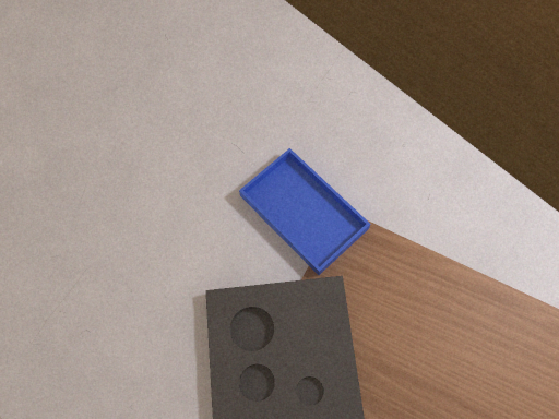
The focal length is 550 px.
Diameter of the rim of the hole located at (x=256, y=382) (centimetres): 3
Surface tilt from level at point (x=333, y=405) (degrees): 0
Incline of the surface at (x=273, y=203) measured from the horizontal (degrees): 0
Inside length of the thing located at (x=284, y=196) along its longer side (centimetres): 11
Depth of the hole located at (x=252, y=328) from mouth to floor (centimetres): 1
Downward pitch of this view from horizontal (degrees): 68
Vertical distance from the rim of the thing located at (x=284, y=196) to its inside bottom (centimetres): 1
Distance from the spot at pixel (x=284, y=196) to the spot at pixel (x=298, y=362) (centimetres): 16
